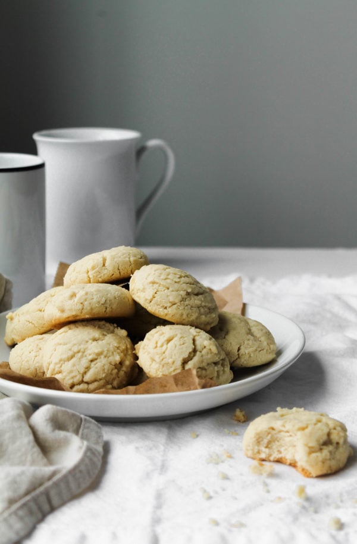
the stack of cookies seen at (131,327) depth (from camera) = 632 millimeters
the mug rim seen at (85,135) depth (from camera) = 915 millimeters
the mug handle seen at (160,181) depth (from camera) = 914 millimeters
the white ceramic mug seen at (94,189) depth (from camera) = 846 millimeters
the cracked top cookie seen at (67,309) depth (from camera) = 598 millimeters
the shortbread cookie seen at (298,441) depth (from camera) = 549 millimeters
